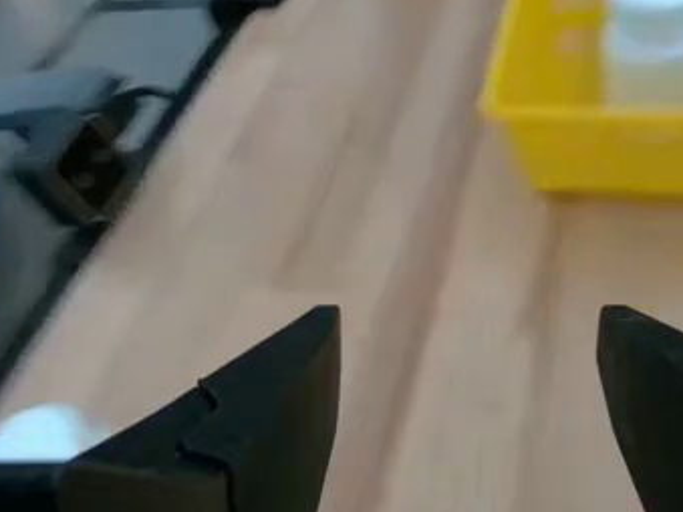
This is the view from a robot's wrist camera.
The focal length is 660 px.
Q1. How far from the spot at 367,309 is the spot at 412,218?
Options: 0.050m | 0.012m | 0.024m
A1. 0.050m

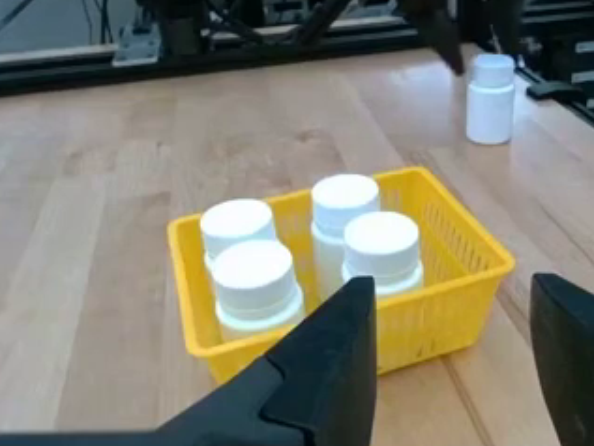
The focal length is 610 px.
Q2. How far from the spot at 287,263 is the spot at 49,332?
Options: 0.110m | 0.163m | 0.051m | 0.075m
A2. 0.163m

